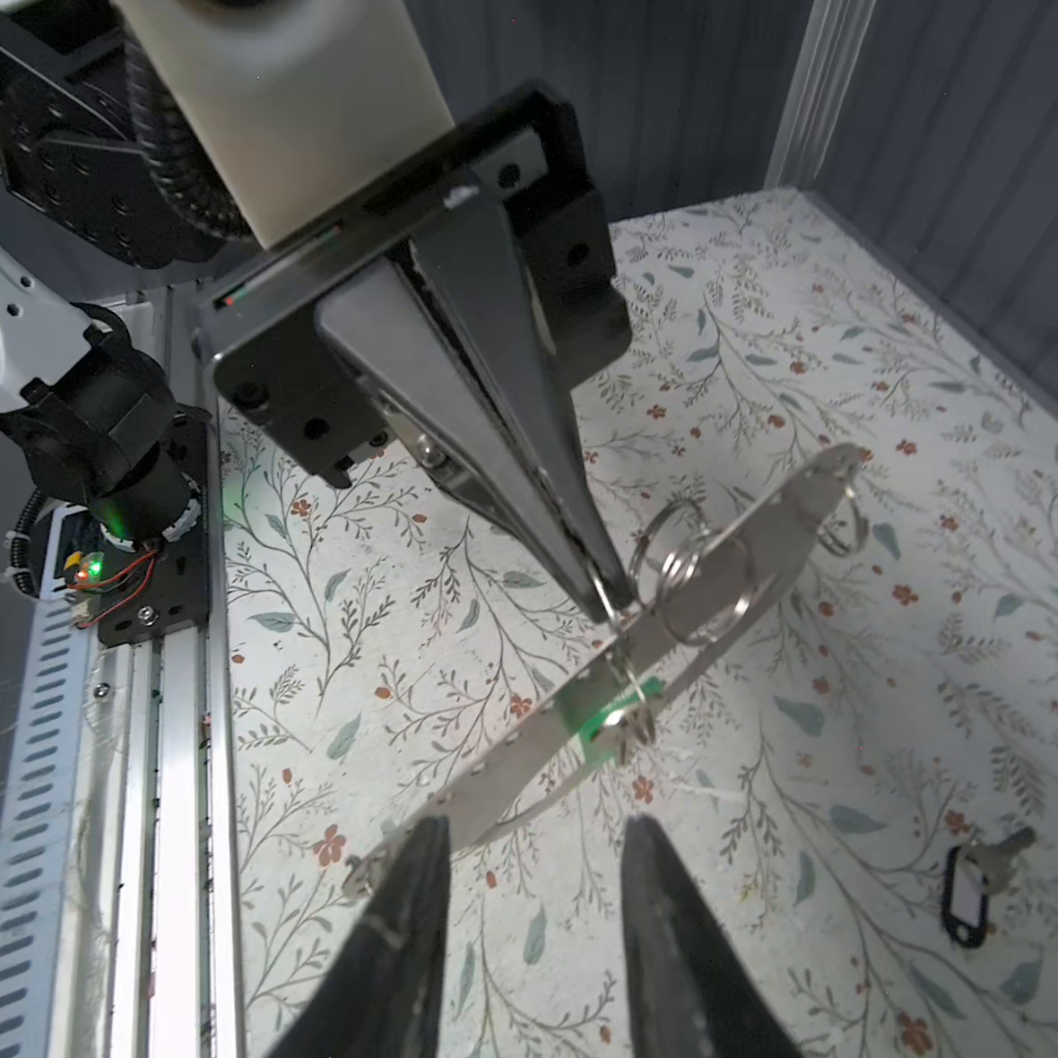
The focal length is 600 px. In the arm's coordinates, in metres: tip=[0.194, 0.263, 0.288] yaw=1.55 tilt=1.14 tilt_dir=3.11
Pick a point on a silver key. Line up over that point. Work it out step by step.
Silver key: pixel (1008, 844)
Where the gripper would land: (523, 967)
Offset right in the picture ≈ 0.276 m
Offset up in the picture ≈ 0.052 m
Picture right, in the arm's axes = (cos(yaw), sin(yaw)) = (cos(1.55), sin(1.55)) = (0.021, 1.000)
Picture up, in the arm's axes = (-sin(yaw), cos(yaw)) = (-1.000, 0.021)
Move = offset right × picture right + offset up × picture up = 0.276 × (0.021, 1.000) + 0.052 × (-1.000, 0.021) = (-0.046, 0.277) m
Target = tip + move = (0.194, 0.263) + (-0.046, 0.277) = (0.148, 0.540) m
Length of the move = √((-0.046)² + 0.277²) = 0.281 m
Lined up before the move (within 0.02 m)? 0.281 ≥ 0.02, so no
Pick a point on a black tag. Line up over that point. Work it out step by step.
Black tag: pixel (967, 899)
Where the gripper would land: (523, 967)
Offset right in the picture ≈ 0.243 m
Offset up in the picture ≈ 0.026 m
Picture right, in the arm's axes = (cos(yaw), sin(yaw)) = (cos(1.55), sin(1.55)) = (0.021, 1.000)
Picture up, in the arm's axes = (-sin(yaw), cos(yaw)) = (-1.000, 0.021)
Move = offset right × picture right + offset up × picture up = 0.243 × (0.021, 1.000) + 0.026 × (-1.000, 0.021) = (-0.021, 0.244) m
Target = tip + move = (0.194, 0.263) + (-0.021, 0.244) = (0.173, 0.507) m
Length of the move = √((-0.021)² + 0.244²) = 0.245 m
Lined up before the move (within 0.02 m)? 0.245 ≥ 0.02, so no
